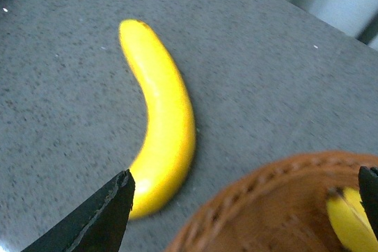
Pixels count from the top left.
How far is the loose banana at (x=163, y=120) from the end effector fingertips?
Approx. 12 cm

